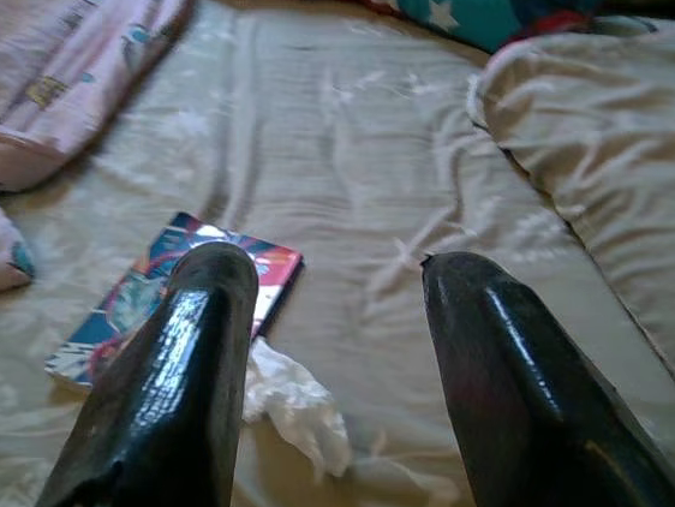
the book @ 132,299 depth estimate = 17.8 in
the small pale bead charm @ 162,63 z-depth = Small pale bead charm not visible
